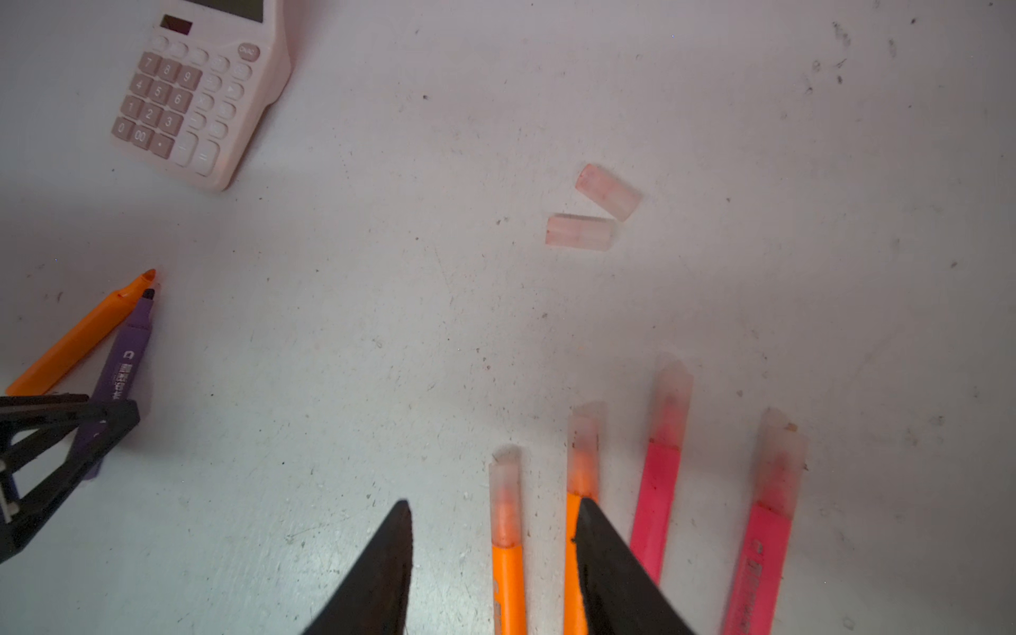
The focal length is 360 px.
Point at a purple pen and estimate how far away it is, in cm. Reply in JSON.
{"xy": [132, 336], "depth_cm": 23.8}
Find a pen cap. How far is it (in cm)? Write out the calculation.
Pixel: (785, 444)
Edge pixels: (775, 512), (786, 417)
Size in the image = √((786 − 775)² + (512 − 417)²) = 96 px
Real size ≈ 4.3 cm
Distance = focal length × real size ÷ size in the image = 360 × 4.3 ÷ 96 = 16.1 cm
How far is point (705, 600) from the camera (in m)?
0.166
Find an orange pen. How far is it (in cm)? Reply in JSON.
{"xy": [114, 302], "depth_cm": 24.3}
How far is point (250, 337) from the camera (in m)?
0.234
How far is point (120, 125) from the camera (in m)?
0.271
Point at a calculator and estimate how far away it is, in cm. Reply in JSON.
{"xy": [209, 73], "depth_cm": 25.8}
